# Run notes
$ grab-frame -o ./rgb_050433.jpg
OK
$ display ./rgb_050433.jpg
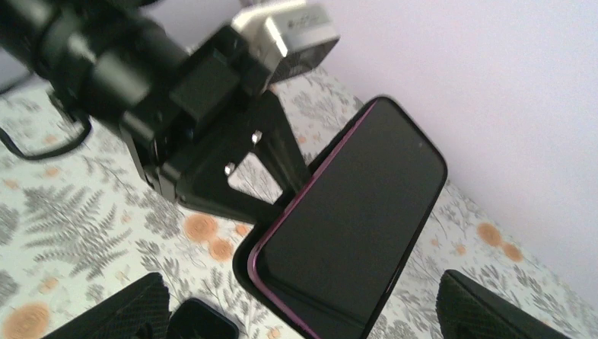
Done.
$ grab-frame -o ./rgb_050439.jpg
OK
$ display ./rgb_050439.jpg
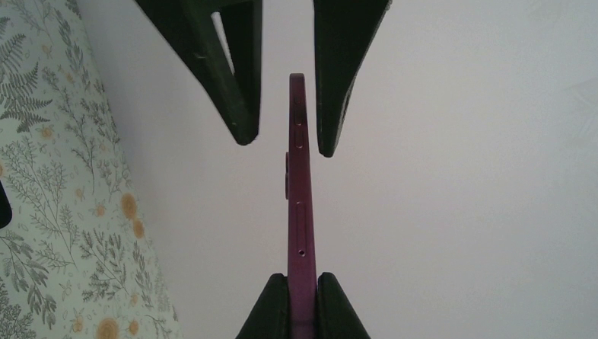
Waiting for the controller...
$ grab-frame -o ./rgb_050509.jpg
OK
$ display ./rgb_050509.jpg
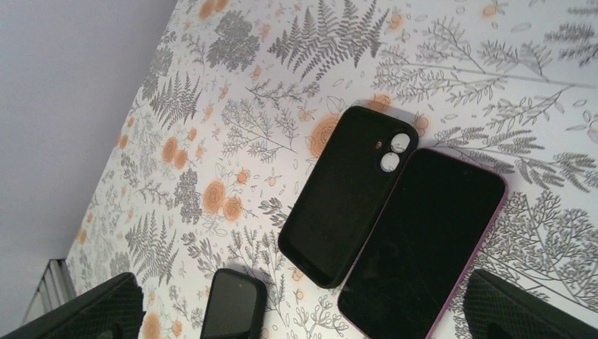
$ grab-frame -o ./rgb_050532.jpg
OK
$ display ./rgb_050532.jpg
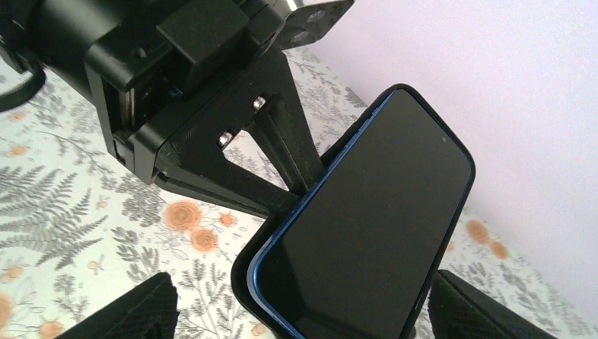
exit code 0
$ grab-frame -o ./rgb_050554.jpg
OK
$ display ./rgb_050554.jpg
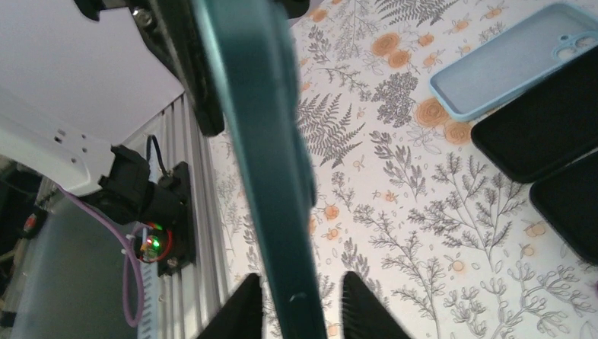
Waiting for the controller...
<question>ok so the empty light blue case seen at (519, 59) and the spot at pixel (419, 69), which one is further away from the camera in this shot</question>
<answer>The spot at pixel (419, 69).</answer>
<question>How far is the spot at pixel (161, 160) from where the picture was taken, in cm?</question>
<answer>60.4 cm.</answer>
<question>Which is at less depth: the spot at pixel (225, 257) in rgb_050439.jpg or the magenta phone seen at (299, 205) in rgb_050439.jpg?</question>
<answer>The magenta phone seen at (299, 205) in rgb_050439.jpg.</answer>
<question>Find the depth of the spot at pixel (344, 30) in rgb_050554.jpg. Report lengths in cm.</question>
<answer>52.6 cm.</answer>
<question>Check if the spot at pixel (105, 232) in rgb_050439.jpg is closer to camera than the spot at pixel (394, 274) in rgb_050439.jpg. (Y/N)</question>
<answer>Y.</answer>
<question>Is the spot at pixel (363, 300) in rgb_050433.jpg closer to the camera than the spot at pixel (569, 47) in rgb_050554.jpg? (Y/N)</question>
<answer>Y.</answer>
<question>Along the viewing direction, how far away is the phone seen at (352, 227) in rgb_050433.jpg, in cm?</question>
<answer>17.1 cm.</answer>
